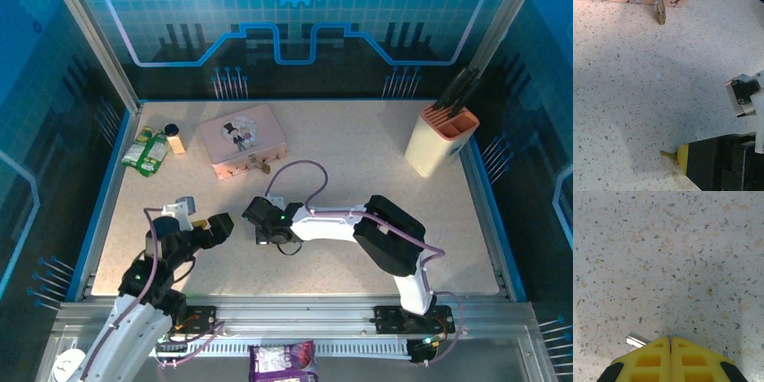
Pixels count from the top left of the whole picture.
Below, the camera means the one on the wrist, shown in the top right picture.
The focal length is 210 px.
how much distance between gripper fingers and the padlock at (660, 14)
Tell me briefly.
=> Something like 0.271 meters.
